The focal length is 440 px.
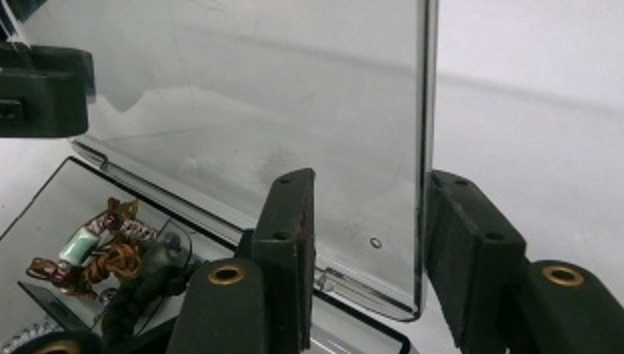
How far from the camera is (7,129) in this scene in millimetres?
160

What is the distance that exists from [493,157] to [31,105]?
6.98 inches

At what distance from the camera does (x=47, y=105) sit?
15.9 cm

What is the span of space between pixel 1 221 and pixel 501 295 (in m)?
0.31

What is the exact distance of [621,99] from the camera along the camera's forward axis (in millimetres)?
174

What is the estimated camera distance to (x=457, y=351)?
14.5 cm

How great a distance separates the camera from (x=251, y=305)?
6.2 centimetres

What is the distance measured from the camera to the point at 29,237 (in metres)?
0.26

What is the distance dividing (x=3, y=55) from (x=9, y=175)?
0.505 feet

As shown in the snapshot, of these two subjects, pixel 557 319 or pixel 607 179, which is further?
pixel 607 179

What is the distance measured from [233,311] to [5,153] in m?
0.34

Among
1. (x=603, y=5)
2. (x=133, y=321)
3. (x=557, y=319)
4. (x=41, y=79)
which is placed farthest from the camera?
(x=603, y=5)

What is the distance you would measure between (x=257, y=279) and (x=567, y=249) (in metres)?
0.13

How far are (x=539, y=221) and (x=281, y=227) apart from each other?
0.412ft

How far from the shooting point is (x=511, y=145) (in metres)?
0.18

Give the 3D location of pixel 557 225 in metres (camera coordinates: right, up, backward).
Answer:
(0.091, -0.018, -0.156)

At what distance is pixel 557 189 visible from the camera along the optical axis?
163 mm

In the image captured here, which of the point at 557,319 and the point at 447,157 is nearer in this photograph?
the point at 557,319

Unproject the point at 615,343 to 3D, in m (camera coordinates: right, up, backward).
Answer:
(0.039, -0.021, -0.053)

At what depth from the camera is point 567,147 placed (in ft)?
0.56

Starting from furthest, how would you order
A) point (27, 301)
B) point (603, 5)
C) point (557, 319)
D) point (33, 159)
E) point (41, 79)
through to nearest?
point (33, 159), point (27, 301), point (603, 5), point (41, 79), point (557, 319)

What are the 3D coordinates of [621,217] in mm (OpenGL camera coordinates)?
(111, -14, -149)

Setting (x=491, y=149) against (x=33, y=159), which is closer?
(x=491, y=149)
